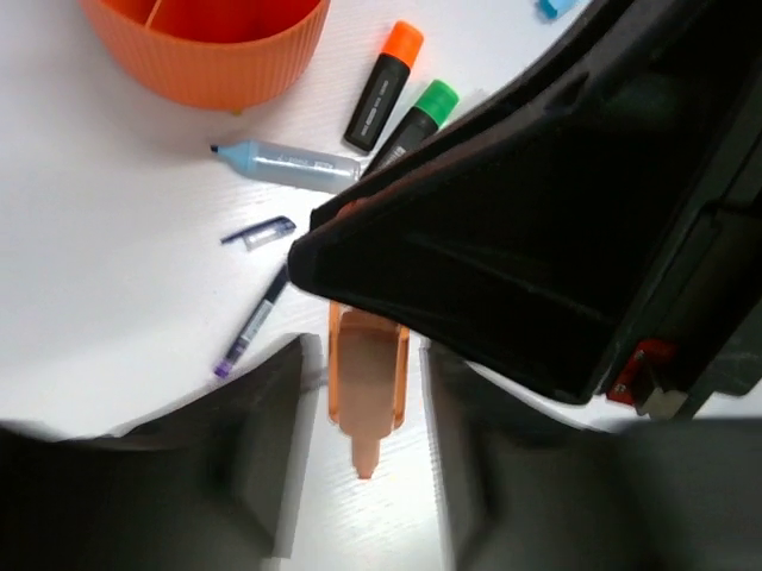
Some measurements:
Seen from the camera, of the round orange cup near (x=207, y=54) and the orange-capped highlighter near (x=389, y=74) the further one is the orange-capped highlighter.
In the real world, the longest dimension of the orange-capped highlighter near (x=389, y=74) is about 11 centimetres.
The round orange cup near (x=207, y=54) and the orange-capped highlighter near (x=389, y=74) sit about 15 centimetres from each other.
